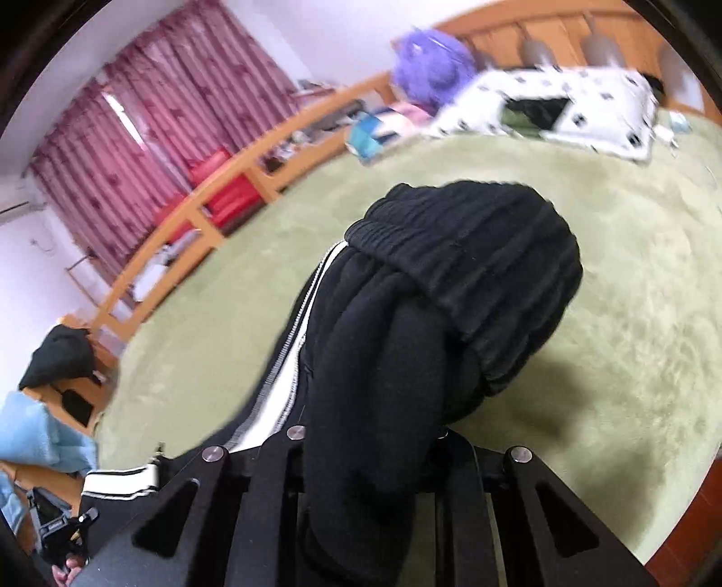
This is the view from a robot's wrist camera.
Find the real distance, not the image one, between point (502, 312) and point (468, 374).
Answer: 1.9 cm
How far from the camera would you say the pants at (433, 325) is?
Answer: 7.2 cm
Depth to point (227, 408), please.
Answer: 32.8 cm
